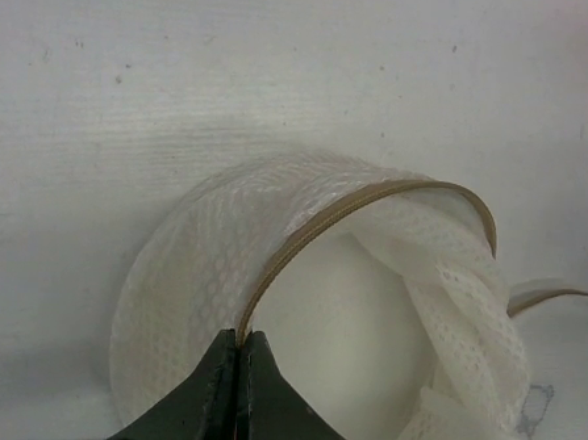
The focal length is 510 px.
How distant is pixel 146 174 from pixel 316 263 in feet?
0.27

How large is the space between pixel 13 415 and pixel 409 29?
0.24 m

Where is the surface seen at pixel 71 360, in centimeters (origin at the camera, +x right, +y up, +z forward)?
(-8.5, -5.3, 18.8)

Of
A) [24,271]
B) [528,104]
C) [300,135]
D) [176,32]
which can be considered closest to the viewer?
[24,271]

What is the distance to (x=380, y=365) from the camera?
9.77 inches

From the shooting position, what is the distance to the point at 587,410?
0.31 m

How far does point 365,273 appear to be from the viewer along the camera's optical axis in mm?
241

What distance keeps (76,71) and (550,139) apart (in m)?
0.24

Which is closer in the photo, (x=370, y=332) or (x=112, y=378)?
(x=112, y=378)

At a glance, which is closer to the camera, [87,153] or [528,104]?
[87,153]

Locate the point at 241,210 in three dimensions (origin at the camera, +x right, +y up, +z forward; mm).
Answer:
(-20, 3, 192)

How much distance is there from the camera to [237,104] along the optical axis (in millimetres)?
214

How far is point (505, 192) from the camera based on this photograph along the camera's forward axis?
0.28 meters

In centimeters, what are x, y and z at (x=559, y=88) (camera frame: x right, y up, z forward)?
(14.7, 7.2, 29.1)

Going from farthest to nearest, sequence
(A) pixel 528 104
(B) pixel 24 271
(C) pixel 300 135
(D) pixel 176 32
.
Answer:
(A) pixel 528 104, (C) pixel 300 135, (D) pixel 176 32, (B) pixel 24 271

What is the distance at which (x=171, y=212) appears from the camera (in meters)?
0.20

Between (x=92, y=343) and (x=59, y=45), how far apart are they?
0.363 ft

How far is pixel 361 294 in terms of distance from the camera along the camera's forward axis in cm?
24.1

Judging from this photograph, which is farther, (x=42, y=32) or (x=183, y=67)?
(x=183, y=67)

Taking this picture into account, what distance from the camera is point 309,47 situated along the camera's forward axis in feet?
0.74

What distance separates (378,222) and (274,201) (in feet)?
0.16

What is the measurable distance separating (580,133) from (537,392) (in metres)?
0.15

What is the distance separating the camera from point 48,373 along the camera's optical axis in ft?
0.61
